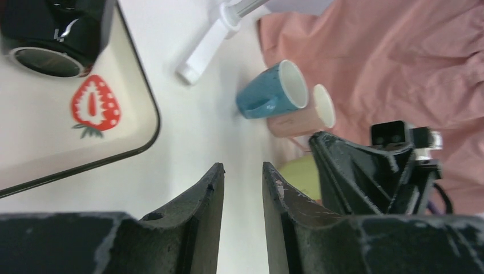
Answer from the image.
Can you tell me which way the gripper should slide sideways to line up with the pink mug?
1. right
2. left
1
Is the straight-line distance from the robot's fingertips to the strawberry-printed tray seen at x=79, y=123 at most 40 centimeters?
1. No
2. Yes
2
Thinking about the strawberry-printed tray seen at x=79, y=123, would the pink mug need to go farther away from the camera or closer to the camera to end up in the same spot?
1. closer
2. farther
1
